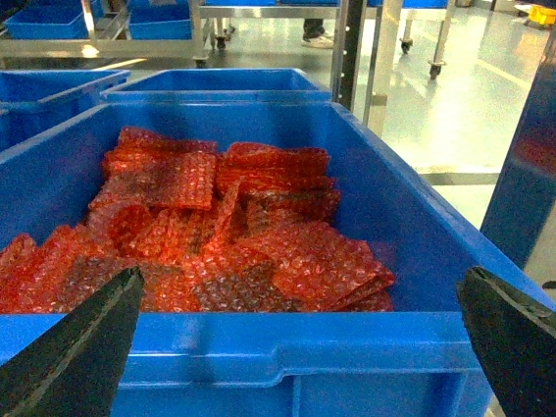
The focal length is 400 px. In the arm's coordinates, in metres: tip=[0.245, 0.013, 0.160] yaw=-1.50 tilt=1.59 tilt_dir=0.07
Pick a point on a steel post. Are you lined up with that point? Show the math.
Steel post: at (544, 141)
Going straight down, the gripper lands: below the picture
Offset right in the picture ≈ 0.158 m
Offset up in the picture ≈ 0.146 m
Picture right, in the arm's axes = (cos(yaw), sin(yaw)) = (cos(-1.50), sin(-1.50)) = (0.071, -0.997)
Picture up, in the arm's axes = (-sin(yaw), cos(yaw)) = (0.997, 0.071)
Move = offset right × picture right + offset up × picture up = 0.158 × (0.071, -0.997) + 0.146 × (0.997, 0.071) = (0.157, -0.147) m
Goal = tip + move = (0.245, 0.013) + (0.157, -0.147) = (0.402, -0.134) m
Distance to move = √(0.157² + (-0.147)²) = 0.215 m
Lined up (within 0.02 m)? 0.215 ≥ 0.02, so no
